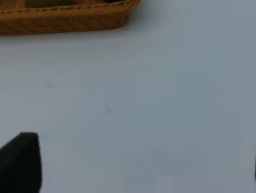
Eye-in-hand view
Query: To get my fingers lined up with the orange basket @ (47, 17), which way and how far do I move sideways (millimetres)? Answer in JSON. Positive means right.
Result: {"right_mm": -139}
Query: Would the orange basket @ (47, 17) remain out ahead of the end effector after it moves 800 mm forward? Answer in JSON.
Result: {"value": false}
